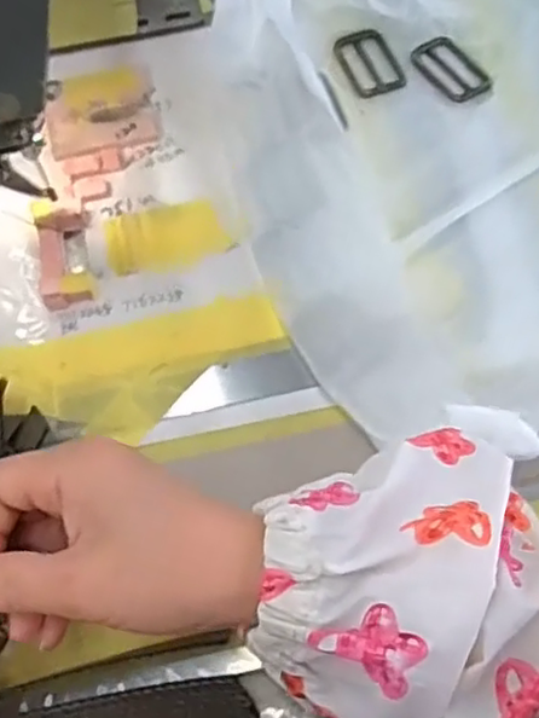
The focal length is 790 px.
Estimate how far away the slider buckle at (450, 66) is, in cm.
43.2
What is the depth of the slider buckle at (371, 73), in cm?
43.6
